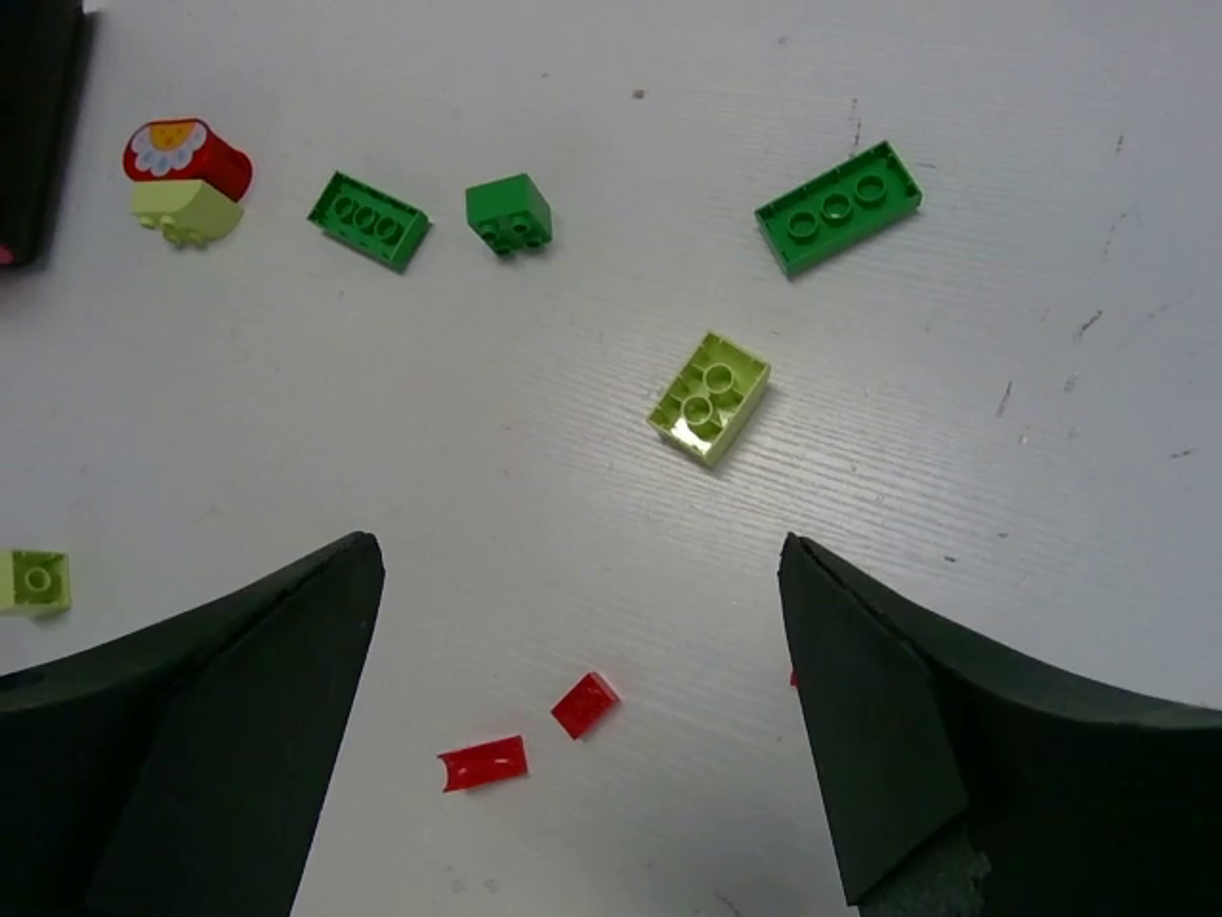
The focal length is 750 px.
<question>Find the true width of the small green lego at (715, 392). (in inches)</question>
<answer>roughly 1.4 inches</answer>
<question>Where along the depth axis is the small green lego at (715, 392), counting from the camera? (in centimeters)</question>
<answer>roughly 31.1 centimeters</answer>
